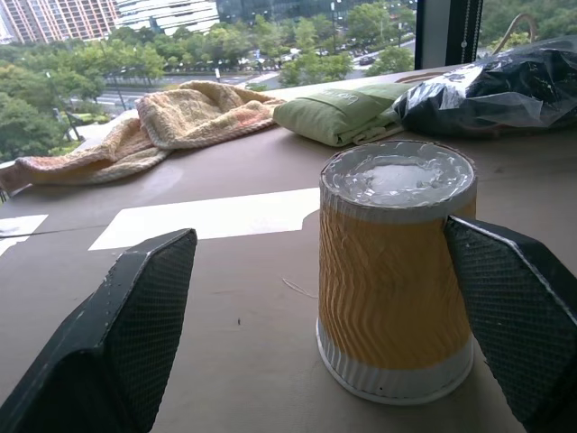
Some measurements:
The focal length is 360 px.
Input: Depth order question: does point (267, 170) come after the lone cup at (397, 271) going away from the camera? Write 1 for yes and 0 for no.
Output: 1
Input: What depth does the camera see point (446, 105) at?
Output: About 13.4 inches
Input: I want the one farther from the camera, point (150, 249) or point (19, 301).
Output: Point (19, 301)
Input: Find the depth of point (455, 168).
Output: About 4.7 inches
